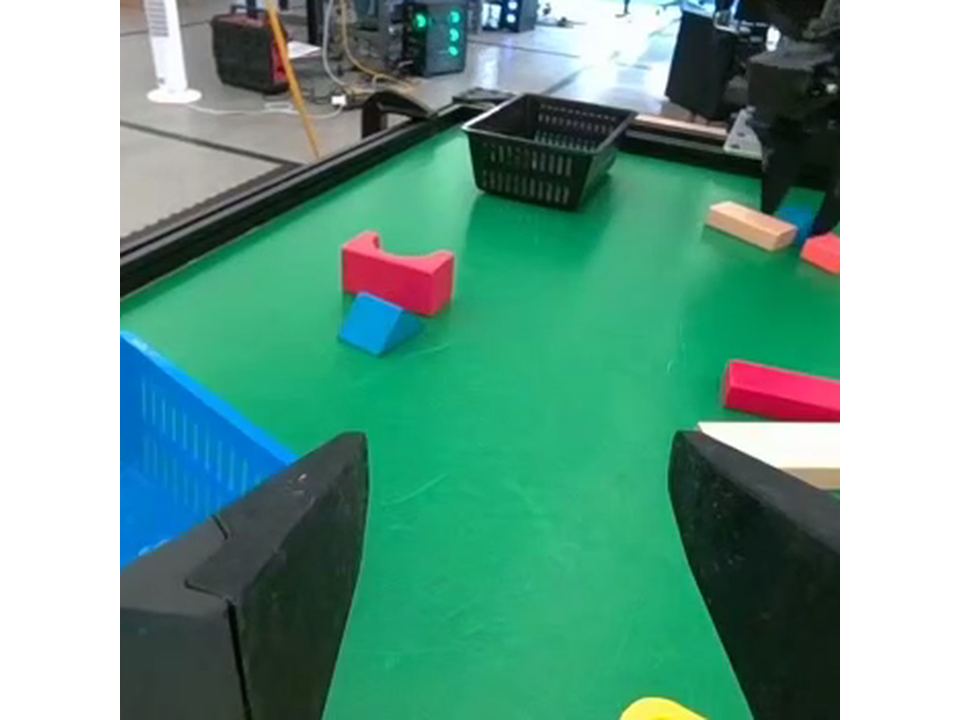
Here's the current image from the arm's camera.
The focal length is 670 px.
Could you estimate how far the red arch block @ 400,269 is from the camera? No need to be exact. roughly 15 inches
